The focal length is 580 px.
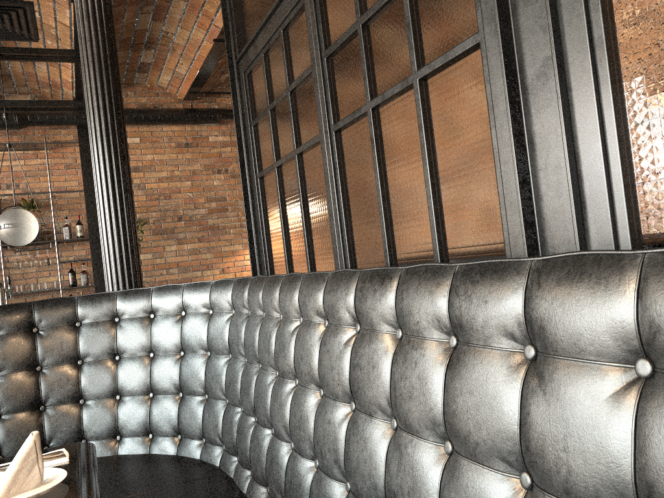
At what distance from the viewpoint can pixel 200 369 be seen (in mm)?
2394

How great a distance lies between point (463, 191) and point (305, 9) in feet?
4.28

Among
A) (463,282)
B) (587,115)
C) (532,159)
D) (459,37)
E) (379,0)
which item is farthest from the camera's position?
(379,0)

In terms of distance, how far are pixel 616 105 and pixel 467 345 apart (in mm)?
612

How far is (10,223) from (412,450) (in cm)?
494

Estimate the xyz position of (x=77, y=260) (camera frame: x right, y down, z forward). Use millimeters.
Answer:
(-3155, 149, 7129)

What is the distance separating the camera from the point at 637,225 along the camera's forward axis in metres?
1.14

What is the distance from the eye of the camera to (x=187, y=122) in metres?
7.17

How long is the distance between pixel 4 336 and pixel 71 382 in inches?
14.1

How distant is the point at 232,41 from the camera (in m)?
3.42

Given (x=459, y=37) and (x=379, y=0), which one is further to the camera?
(x=379, y=0)

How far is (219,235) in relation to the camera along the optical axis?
7.47 m

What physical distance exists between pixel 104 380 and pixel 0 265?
5.13 meters

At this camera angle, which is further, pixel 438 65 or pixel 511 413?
pixel 438 65

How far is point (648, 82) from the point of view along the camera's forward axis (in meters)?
1.09

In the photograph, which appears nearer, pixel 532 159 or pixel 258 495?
pixel 532 159

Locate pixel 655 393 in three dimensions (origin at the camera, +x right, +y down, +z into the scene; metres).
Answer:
(0.35, 0.15, 0.62)

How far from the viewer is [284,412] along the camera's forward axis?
1.63 meters

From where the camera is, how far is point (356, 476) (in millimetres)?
1197

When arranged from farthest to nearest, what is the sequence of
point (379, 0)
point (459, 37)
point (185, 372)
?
point (185, 372) > point (379, 0) > point (459, 37)

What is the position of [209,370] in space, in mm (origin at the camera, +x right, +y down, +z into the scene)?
(-502, 496, 2347)

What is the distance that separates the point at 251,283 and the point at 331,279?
724 mm

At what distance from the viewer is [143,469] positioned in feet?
7.35
